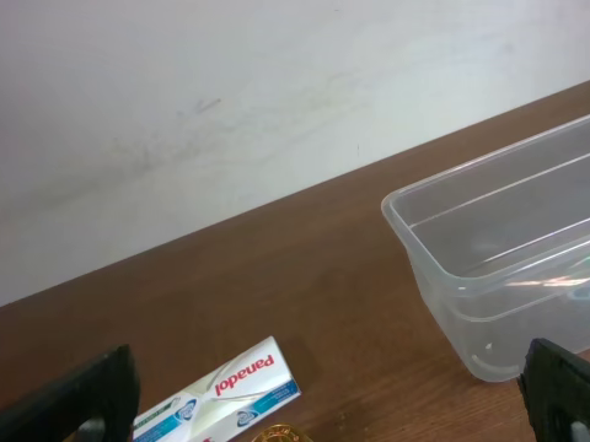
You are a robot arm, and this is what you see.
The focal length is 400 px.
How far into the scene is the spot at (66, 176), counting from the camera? 587 mm
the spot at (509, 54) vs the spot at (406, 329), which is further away the spot at (509, 54)
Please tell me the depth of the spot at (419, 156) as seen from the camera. 588 mm
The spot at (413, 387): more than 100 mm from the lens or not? yep
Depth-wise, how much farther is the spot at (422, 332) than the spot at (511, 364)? 71 mm
